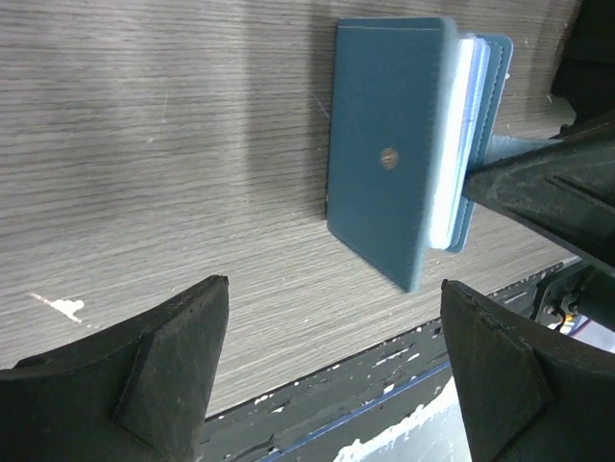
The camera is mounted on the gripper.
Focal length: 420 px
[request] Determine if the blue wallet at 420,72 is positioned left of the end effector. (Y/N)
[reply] N.
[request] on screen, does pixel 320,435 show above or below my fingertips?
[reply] Below.
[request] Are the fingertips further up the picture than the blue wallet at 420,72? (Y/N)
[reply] N.
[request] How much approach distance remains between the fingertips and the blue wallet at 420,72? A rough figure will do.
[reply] 0.06 m.
